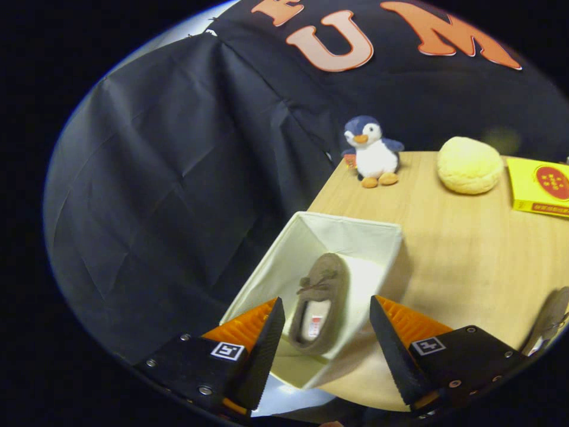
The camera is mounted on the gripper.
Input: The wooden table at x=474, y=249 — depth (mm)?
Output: approximately 231 millimeters
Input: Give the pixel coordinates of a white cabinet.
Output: I can't tell, because I don't see any white cabinet.
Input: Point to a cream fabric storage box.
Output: x=272, y=279
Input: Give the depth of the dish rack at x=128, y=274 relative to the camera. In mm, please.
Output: No dish rack in view, so I can't say.
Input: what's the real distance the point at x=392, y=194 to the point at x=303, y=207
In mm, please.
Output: approximately 613 millimeters
